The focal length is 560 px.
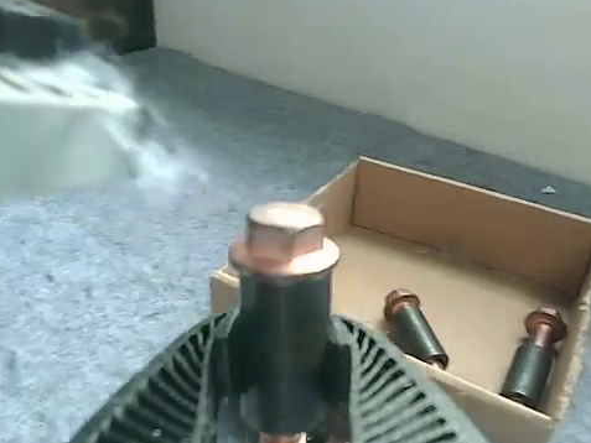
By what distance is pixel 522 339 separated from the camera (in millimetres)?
289

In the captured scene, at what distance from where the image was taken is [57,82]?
11.1cm

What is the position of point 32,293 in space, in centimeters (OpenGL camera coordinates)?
(-14.8, -4.1, -32.6)

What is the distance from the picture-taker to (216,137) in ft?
1.662

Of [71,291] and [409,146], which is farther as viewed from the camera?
[409,146]

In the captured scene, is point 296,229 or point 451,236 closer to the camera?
point 296,229

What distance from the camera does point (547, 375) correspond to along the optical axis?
9.99 inches

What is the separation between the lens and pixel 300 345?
10.9cm

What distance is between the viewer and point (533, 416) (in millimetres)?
191

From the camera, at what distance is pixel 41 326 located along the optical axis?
0.303m

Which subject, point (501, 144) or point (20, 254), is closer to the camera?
point (20, 254)

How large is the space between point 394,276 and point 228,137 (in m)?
0.238

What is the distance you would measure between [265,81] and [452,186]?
0.359 m

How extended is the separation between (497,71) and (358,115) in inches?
5.70

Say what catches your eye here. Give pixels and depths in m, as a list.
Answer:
- copper bolt (284, 243): 0.102 m
- cardboard box (475, 222): 0.331 m
- dark sleeve (281, 350): 0.109 m

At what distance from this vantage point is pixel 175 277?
1.107 ft

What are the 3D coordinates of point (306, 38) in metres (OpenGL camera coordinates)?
(0.011, 0.187, -0.569)

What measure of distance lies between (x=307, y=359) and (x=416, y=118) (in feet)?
1.443
